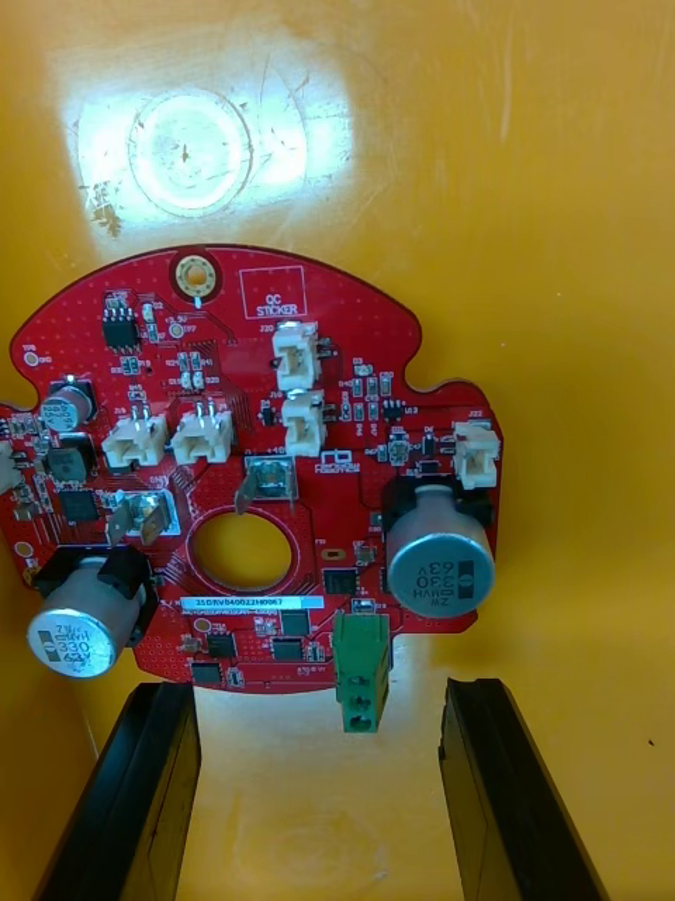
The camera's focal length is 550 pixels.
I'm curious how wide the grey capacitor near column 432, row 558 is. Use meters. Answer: 0.015 m.
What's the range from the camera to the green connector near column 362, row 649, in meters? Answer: 0.100 m.
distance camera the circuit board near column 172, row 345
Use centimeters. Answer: 8.6 cm.
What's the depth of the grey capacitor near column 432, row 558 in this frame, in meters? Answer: 0.081 m.
